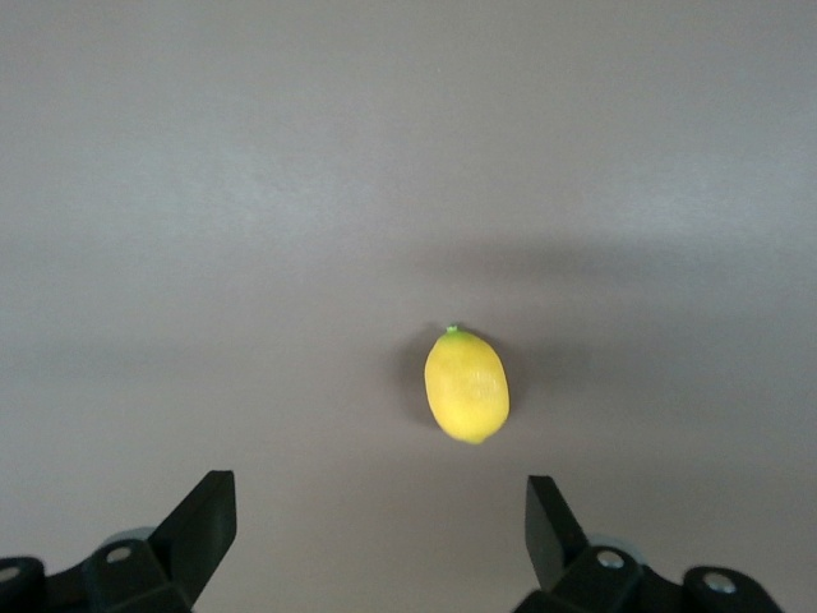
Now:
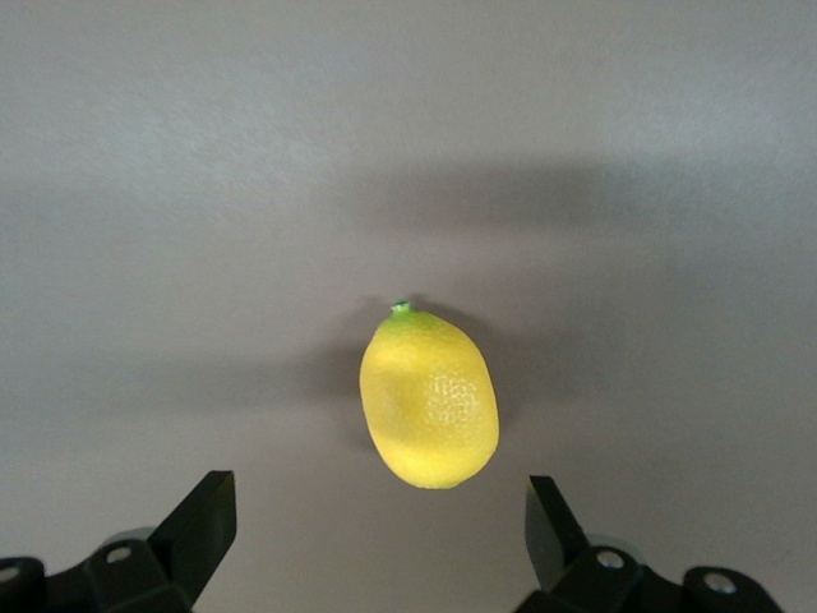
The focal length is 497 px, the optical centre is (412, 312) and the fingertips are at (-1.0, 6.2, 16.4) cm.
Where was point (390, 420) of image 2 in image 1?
[445, 393]
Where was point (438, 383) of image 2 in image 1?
[474, 373]
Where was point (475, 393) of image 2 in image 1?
[496, 381]
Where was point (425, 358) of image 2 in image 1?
[467, 357]
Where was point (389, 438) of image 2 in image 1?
[442, 405]
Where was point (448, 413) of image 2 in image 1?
[480, 391]
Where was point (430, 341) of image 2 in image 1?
[470, 348]
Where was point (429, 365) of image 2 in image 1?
[469, 362]
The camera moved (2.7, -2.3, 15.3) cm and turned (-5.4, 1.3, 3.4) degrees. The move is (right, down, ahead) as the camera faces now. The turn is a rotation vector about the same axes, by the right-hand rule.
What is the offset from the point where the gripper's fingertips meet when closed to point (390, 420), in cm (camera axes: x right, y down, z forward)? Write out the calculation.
Same point in image 1: (445, 393)
Lens distortion: small
Corrected for the turn = (445, 393) rotated by (5.4, -1.3, -3.4) degrees = (437, 344)
Disparity in y = 344 - 420 = -76 px
Pixels from centre = 344 - 312 = 32 px
Depth = (focal length * move down - pixels from centre * move ahead) / disparity = (497 * (-2.3) - 32 * 15.3) / (-76) = (-1143.1 - 489.6) / (-76) = -1632.7 / (-76) = 21.5 cm
Right of the camera = (x - centre x) * depth / focal length = (390 - 412) * 21.5 / 497 = -1.0 cm
Down from the camera = (y - centre y) * depth / focal length = (420 - 312) * 21.5 / 497 = 4.7 cm
Offset = (right, down, depth) - fingertips = (-1.0, 4.7, 21.5) - (-1.0, 6.2, 16.4) = (0.0, -1.5, 5.1) cm
If I closed now, would that point be between the fingertips? no
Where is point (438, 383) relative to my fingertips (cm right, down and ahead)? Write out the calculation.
Same point in image 1: (474, 373)
Lens distortion: small
Corrected for the turn = (474, 373) rotated by (5.4, -1.3, -3.4) degrees = (464, 322)
Disparity in y = 322 - 383 = -61 px
Pixels from centre = 322 - 312 = 10 px
Depth = (focal length * move down - pixels from centre * move ahead) / disparity = (497 * (-2.3) - 10 * 15.3) / (-61) = (-1143.1 - 153) / (-61) = -1296.1 / (-61) = 21.2 cm
Right of the camera = (x - centre x) * depth / focal length = (438 - 412) * 21.2 / 497 = 1.1 cm
Down from the camera = (y - centre y) * depth / focal length = (383 - 312) * 21.2 / 497 = 3.0 cm
Offset = (right, down, depth) - fingertips = (1.1, 3.0, 21.2) - (-1.0, 6.2, 16.4) = (2.1, -3.2, 4.8) cm
If I closed now, would that point be between the fingertips? no
